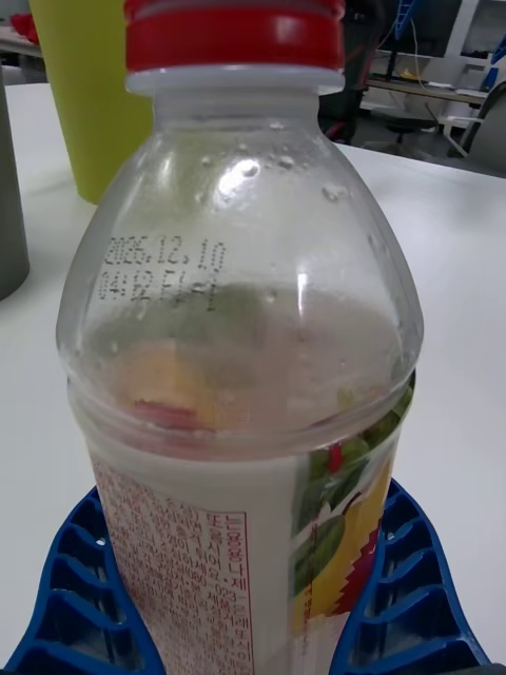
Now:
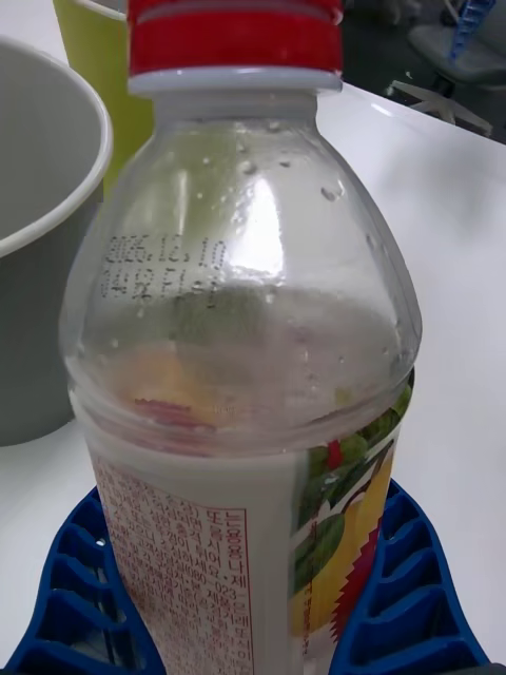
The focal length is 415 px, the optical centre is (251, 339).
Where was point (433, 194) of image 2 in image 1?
[422, 200]
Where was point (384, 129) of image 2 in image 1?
[371, 164]
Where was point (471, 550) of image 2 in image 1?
[473, 490]
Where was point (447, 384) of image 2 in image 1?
[434, 325]
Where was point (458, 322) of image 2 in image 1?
[449, 280]
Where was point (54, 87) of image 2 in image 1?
out of view
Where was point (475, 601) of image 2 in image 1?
[482, 557]
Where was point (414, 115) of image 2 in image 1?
[404, 159]
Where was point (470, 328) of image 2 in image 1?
[465, 285]
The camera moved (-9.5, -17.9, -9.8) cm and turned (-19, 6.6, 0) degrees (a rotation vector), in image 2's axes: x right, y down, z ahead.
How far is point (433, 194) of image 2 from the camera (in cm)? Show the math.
In image 1: (422, 200)
Lens distortion: small
With the camera's turn undone = (422, 200) rotated by (19, -6.6, 0) degrees = (394, 32)
Parallax in y = 32 − 194 = -162 px
Pixels from centre = 32 − 339 = -307 px
Depth = (focal length × move down − pixels from centre × move ahead) ÷ parallax = (415 × (-17.9) − (-307) × (-9.8)) ÷ (-162) = (-7428.5 − 3008.6) ÷ (-162) = -10437.1 ÷ (-162) = 64.4 cm
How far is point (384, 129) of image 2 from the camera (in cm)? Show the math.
In image 1: (371, 164)
Lens distortion: small
With the camera's turn undone = (371, 164) rotated by (19, -6.6, 0) degrees = (342, -23)
Parallax in y = -23 − 129 = -152 px
Pixels from centre = -23 − 339 = -362 px
Depth = (focal length × move down − pixels from centre × move ahead) ÷ parallax = (415 × (-17.9) − (-362) × (-9.8)) ÷ (-152) = (-7428.5 − 3547.6) ÷ (-152) = -10976.1 ÷ (-152) = 72.2 cm
